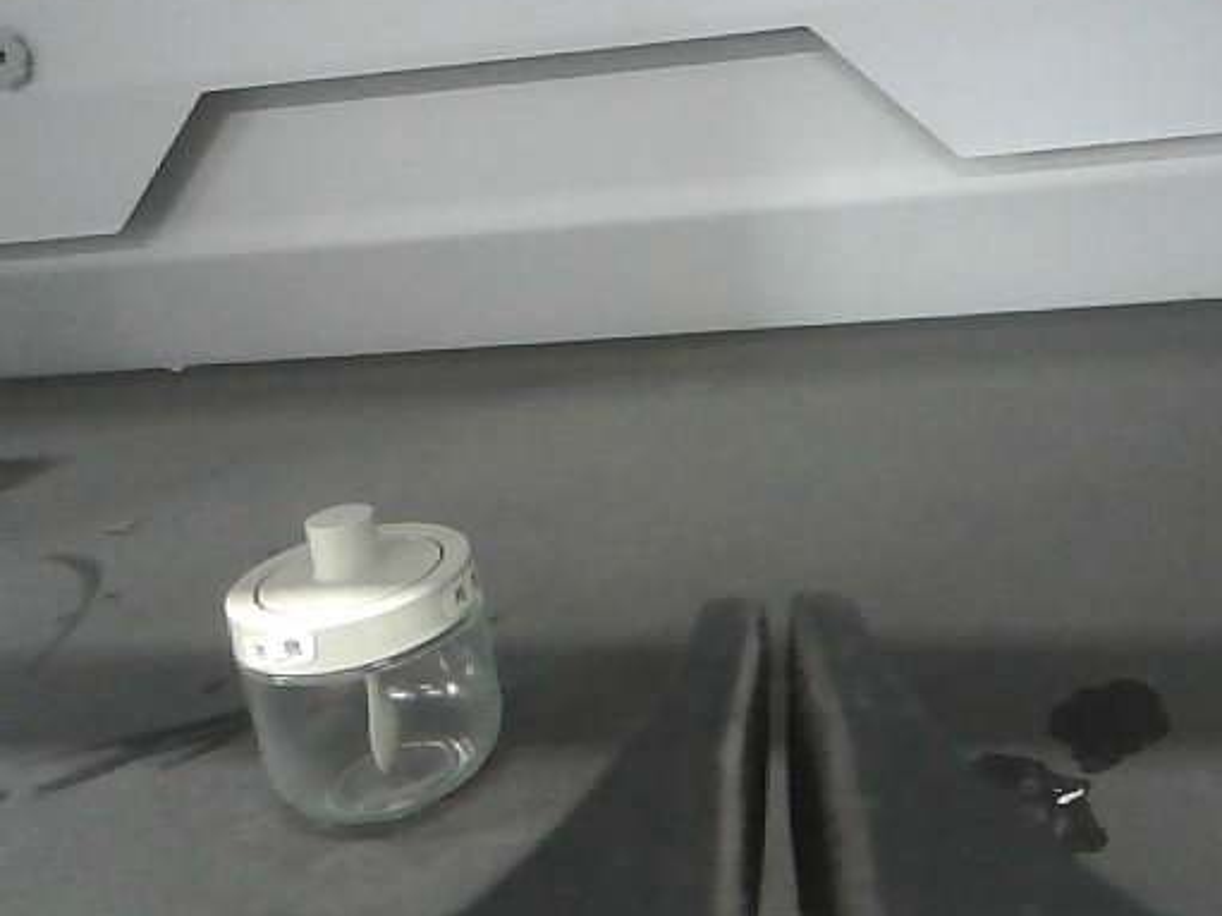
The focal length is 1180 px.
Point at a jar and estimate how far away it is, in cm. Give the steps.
Location: (364, 651)
Edge pixels: (329, 511), (405, 814)
Span in pixels = sqrt((405 - 329)^2 + (814 - 511)^2) = 312 px
Actual span: about 10.9 cm
Depth = focal length * actual span / span in pixels = 1180 * 10.9 / 312 = 41.2 cm
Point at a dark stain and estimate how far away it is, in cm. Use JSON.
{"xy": [1108, 723], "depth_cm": 41.6}
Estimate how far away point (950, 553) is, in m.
0.557
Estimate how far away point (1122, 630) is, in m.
0.476
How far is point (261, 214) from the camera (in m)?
1.054
